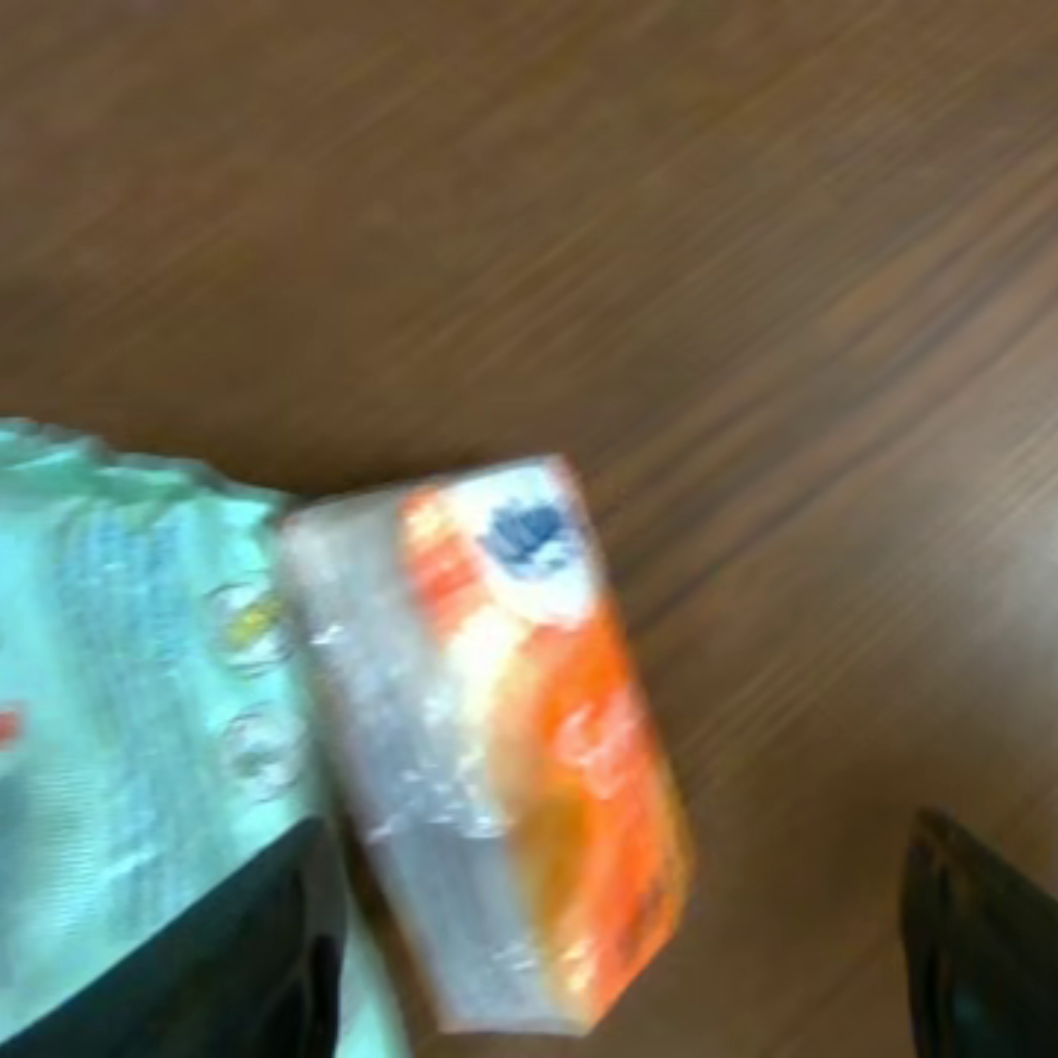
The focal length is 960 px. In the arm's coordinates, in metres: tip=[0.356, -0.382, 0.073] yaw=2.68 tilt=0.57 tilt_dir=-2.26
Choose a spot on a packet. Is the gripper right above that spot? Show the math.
Packet: at (512, 797)
Where the gripper would land: (587, 806)
Gap right in the picture ≈ -0.010 m
Gap up in the picture ≈ 0.000 m
Picture right, in the arm's axes = (cos(yaw), sin(yaw)) = (cos(2.68), sin(2.68)) = (-0.895, 0.445)
Picture up, in the arm's axes = (-sin(yaw), cos(yaw)) = (-0.445, -0.895)
Move = gap right × picture right + gap up × picture up = -0.010 × (-0.895, 0.445) + 0.000 × (-0.445, -0.895) = (0.009, -0.004) m
Target = tip + move = (0.356, -0.382) + (0.009, -0.004) = (0.365, -0.386) m
Length of the move = √(0.009² + (-0.004)²) = 0.010 m
Lined up (within 0.02 m)? 0.010 < 0.02, so yes
